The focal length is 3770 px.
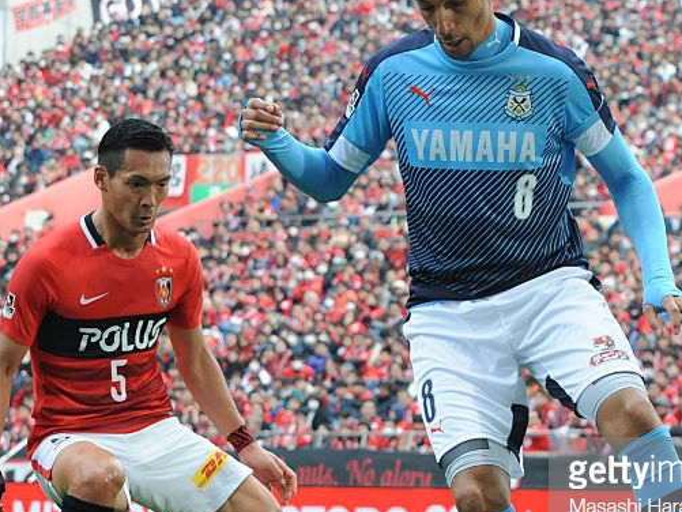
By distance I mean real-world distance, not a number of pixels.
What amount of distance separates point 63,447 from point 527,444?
22.7 metres

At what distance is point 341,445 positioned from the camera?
129ft

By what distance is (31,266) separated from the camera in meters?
14.8

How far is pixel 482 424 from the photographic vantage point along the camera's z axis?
40.7ft

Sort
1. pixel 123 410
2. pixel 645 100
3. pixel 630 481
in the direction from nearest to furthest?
pixel 630 481 → pixel 123 410 → pixel 645 100

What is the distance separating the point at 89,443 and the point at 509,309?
10.0 feet

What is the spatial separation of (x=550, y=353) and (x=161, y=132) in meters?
2.71

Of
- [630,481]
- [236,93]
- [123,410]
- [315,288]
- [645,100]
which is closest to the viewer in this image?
[630,481]

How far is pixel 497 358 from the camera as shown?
12535mm

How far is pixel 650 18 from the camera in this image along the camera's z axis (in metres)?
72.9

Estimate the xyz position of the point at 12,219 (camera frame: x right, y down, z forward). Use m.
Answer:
(-6.45, -0.71, 74.35)

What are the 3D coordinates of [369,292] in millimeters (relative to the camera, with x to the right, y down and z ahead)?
(406, 512, 53534)

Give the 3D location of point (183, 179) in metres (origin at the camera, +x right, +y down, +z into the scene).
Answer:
(-3.16, -1.54, 75.68)

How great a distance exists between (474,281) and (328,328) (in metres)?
39.0

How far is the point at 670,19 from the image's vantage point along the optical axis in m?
72.2

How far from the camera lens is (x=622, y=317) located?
150 ft

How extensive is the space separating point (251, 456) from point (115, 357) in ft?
2.33

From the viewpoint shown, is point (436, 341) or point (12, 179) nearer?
point (436, 341)

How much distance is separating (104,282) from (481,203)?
2.84 m

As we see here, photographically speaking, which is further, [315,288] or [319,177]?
[315,288]

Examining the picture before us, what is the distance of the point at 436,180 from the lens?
12.7 meters

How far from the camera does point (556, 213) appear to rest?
41.8 feet
